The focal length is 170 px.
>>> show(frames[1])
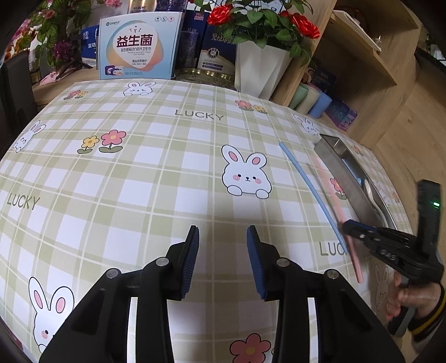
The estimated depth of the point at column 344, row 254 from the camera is 19.2 cm.
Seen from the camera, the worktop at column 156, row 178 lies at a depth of 19.4 cm.
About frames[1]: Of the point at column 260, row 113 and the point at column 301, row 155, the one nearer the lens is the point at column 301, row 155.
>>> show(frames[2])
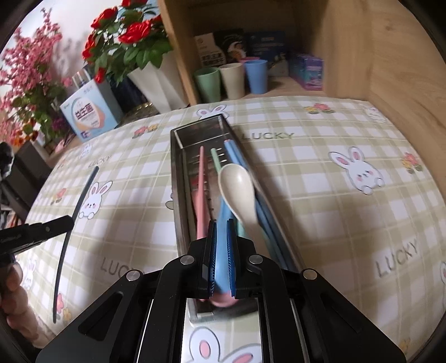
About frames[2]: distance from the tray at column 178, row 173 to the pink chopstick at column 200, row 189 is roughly 3.8 cm
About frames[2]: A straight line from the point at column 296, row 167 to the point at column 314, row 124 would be 13.7 cm long.
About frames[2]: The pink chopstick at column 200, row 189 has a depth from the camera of 20.9 cm.
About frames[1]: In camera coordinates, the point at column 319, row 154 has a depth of 32.7 cm.
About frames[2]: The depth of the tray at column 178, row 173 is 21.8 cm.
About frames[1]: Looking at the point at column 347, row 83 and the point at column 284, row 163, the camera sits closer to the point at column 284, row 163.
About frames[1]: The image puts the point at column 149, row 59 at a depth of 38.8 cm.
